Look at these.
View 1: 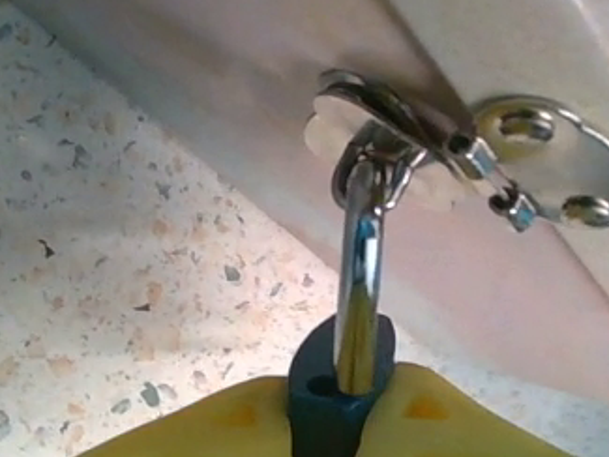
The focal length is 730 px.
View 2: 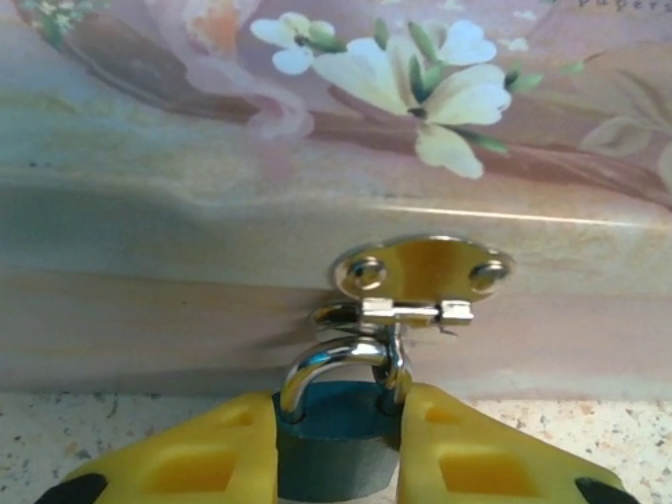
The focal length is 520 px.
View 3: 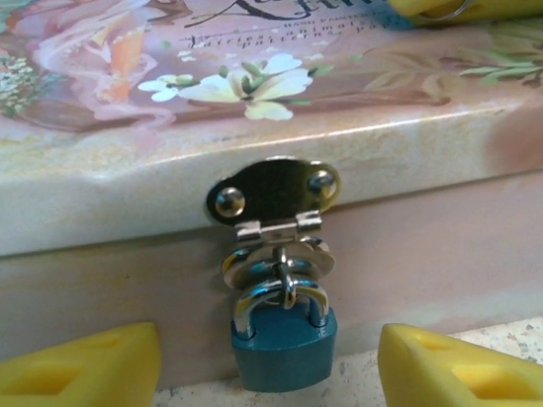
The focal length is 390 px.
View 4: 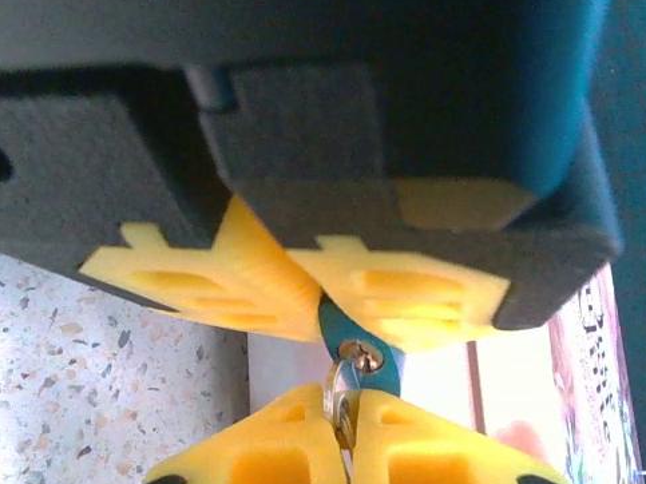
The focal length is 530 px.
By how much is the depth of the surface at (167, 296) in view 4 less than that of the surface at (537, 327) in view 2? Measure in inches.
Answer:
1 inch
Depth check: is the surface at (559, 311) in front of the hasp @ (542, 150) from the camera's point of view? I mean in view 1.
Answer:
nope
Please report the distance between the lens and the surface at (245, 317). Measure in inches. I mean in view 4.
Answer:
3 inches
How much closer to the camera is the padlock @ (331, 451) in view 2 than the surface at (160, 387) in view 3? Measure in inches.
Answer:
1 inch
